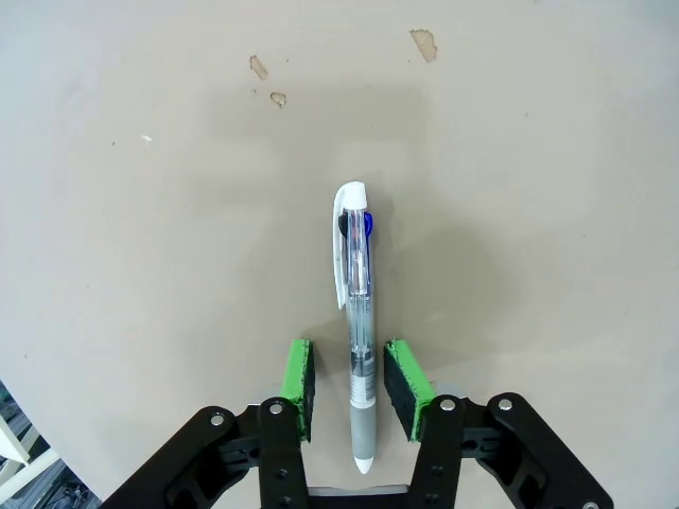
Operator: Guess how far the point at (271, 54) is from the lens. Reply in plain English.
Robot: The point at (271, 54) is at a depth of 120 mm.
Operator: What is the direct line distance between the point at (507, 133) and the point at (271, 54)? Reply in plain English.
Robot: As the crow flies, the point at (507, 133) to the point at (271, 54) is 86 mm.
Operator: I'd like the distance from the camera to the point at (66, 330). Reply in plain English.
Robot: The camera sees the point at (66, 330) at a depth of 180 mm.
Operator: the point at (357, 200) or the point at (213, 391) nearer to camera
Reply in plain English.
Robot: In the depth comparison of the point at (357, 200) and the point at (213, 391), the closer one is the point at (357, 200).
